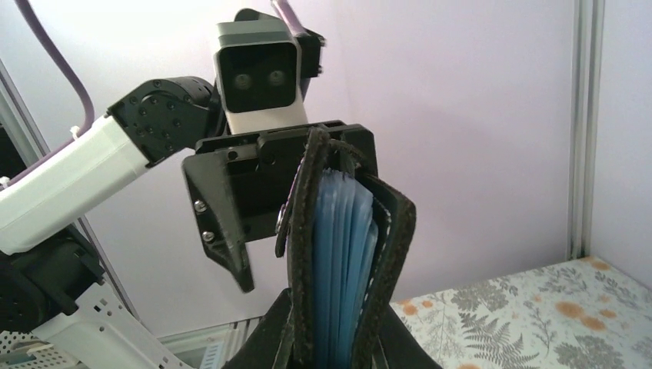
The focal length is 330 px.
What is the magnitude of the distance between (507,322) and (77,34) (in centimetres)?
90.4

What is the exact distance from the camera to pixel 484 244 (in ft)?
2.40

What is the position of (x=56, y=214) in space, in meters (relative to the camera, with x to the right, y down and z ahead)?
(-0.251, 0.025, 0.302)

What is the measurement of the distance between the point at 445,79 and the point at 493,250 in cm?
39.7

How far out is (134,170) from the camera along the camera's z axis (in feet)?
0.94

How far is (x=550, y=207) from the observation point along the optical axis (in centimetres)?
71.2

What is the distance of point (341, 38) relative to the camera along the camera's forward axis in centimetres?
57.1

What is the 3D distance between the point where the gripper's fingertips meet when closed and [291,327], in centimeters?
3.3

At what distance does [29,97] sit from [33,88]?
0.062ft

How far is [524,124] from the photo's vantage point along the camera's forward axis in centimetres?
64.4

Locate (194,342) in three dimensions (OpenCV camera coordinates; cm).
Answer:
(-29.8, 34.7, 73.3)

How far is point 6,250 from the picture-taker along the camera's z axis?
0.31 m

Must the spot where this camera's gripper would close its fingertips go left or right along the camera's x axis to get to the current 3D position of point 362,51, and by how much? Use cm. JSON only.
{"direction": "right", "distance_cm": 6.0}

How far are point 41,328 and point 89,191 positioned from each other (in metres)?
0.17

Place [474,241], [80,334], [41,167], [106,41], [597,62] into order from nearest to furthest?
[41,167] < [80,334] < [106,41] < [597,62] < [474,241]

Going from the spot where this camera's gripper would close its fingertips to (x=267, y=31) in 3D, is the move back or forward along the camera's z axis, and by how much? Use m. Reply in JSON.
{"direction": "forward", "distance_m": 0.075}

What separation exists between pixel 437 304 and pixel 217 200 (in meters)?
0.64

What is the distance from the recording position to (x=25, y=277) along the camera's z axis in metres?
0.31

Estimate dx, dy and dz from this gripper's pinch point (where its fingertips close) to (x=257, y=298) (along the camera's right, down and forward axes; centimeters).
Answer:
(-16.0, 21.9, 65.3)

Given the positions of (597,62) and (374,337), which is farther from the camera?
(597,62)

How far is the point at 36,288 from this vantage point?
318mm

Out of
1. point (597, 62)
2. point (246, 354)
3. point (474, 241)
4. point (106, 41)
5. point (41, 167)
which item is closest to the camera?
point (246, 354)

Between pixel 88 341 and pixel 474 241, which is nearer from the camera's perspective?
pixel 88 341

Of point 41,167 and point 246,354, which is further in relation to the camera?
point 41,167

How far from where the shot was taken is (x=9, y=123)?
56.8 centimetres

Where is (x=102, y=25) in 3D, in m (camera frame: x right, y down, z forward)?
(-0.373, -0.268, 0.541)

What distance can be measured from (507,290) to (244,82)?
2.306 ft
